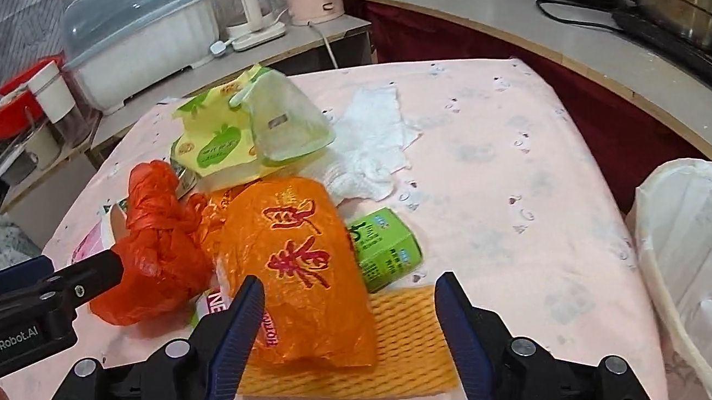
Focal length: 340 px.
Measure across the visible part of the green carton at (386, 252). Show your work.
Real size: about 5.0 cm
Edge pixels: (369, 213), (398, 279)
Apparent size = sqrt((398 - 369)^2 + (279 - 213)^2) = 72 px
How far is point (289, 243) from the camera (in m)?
0.192
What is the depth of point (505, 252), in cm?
22.1
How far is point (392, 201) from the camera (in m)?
0.278
